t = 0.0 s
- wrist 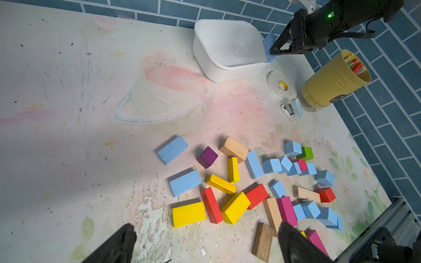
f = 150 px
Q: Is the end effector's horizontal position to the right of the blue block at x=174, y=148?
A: yes
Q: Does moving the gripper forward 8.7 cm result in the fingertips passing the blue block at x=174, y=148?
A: no
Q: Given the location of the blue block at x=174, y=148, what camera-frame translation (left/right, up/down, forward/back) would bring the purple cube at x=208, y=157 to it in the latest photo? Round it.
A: left: 7 cm, up: 2 cm and back: 0 cm
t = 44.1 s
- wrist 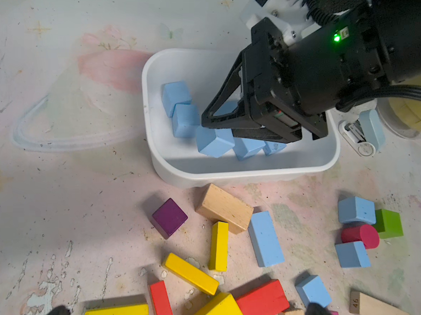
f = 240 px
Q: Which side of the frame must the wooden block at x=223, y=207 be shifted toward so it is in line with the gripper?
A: left
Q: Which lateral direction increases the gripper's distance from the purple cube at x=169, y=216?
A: right
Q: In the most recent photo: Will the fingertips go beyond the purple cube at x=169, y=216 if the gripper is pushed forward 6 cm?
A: no
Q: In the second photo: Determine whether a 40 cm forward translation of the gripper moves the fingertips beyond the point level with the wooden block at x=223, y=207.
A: yes
